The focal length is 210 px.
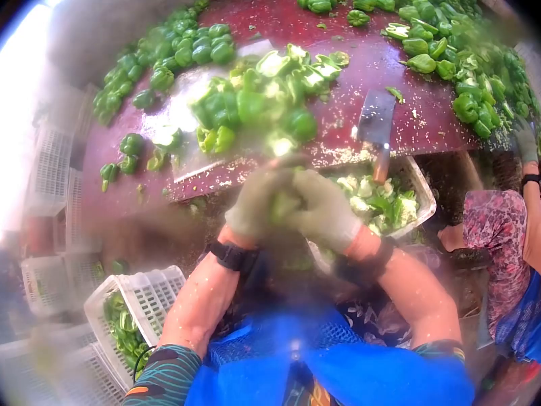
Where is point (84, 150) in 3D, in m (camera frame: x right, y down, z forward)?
(-0.989, -0.303, 0.753)

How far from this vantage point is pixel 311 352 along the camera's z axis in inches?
7.34

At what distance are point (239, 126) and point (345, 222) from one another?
38.0 centimetres

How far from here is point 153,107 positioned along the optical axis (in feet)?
2.035

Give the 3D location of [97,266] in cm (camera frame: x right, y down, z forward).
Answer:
(-108.0, 37.1, 91.4)

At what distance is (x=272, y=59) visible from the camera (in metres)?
0.472

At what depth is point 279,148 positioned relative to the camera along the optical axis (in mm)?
469

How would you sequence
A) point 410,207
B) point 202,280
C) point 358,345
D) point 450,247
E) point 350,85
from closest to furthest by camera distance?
point 358,345 → point 202,280 → point 410,207 → point 350,85 → point 450,247

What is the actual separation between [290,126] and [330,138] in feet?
0.345

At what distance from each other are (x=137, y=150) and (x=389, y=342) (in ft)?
2.825

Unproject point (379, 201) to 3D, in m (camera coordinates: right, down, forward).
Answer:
(0.268, -0.006, 0.462)

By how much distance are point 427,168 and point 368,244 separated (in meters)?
0.658

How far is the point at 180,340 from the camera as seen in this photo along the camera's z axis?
0.217 m

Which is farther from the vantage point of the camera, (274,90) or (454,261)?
(454,261)

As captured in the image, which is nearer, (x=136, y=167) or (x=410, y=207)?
(x=410, y=207)

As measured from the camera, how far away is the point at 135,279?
1.521 feet

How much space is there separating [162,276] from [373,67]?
35.59 inches

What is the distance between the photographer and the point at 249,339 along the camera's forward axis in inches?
9.42

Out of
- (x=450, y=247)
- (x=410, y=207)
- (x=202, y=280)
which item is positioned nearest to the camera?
(x=202, y=280)

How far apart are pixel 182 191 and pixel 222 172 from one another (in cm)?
13.1

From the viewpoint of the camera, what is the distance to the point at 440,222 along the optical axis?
0.584 metres

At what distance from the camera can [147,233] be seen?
3.076ft

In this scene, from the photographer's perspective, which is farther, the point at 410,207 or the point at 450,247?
the point at 450,247
